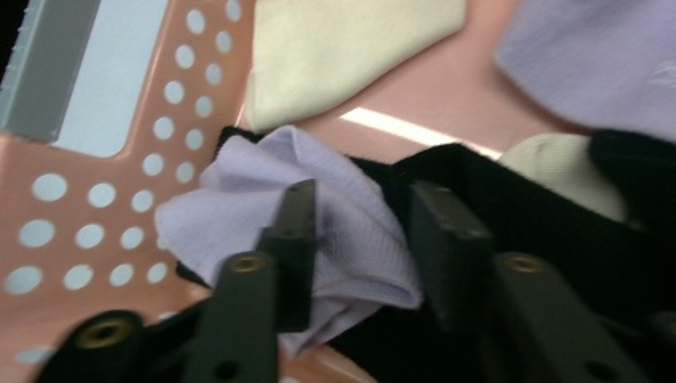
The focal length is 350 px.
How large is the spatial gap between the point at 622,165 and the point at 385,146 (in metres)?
0.073

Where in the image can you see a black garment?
[512,216]

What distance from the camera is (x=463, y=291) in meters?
0.071

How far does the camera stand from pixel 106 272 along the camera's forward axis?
0.418ft

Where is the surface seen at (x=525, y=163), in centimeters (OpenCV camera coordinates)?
(5.7, -0.8, 10.5)

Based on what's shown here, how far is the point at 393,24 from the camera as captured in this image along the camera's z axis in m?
0.131

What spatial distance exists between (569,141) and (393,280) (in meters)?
0.067

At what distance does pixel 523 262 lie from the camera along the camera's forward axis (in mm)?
66

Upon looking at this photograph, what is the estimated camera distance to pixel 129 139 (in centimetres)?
12.6

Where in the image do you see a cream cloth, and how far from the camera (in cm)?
(351, 48), 13.5 cm

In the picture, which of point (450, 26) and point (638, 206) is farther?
point (450, 26)

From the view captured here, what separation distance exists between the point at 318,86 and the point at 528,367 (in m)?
0.116

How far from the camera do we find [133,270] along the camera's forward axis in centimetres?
13.6

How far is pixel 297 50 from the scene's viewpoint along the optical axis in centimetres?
13.8

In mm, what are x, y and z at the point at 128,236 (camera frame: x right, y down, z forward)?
(-80, 18, 132)

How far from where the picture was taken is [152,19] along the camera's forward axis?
0.411ft

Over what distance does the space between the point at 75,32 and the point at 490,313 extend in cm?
13.9

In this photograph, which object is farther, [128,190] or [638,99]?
[128,190]

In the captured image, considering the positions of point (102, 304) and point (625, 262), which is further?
point (102, 304)
